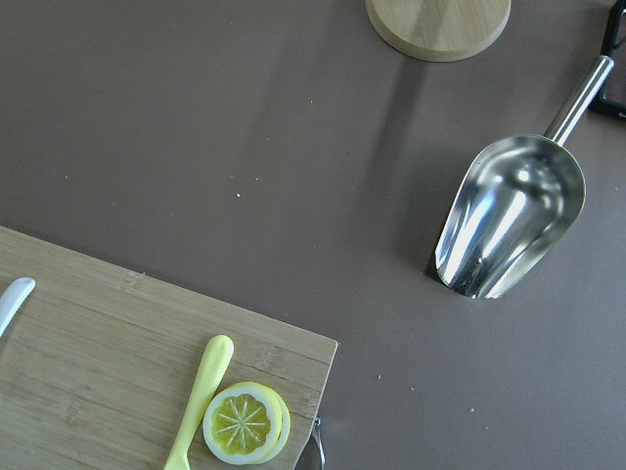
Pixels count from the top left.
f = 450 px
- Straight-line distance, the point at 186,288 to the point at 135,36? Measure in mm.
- Approximately 272 mm.
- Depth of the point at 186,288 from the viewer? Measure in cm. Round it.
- The point at 186,288 sits about 41 cm away.
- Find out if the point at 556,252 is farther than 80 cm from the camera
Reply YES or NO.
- NO
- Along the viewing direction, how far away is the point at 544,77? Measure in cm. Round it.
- Roughly 45 cm.
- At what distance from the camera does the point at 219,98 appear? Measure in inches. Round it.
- That's 18 in.
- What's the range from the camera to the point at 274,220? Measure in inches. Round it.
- I'd say 17 in.
